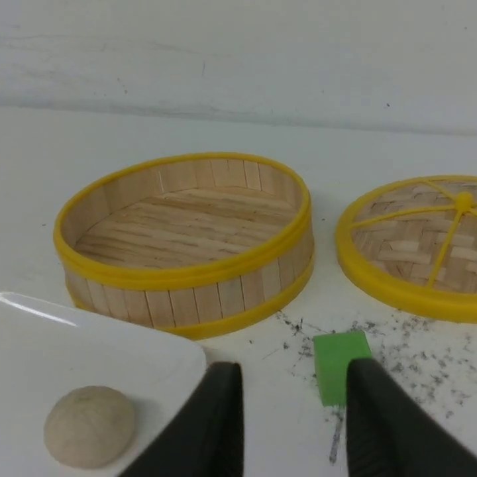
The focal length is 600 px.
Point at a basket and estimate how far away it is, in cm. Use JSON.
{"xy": [185, 239], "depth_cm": 54.3}
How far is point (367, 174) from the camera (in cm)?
68.4
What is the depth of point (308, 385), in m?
0.41
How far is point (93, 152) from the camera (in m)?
0.82
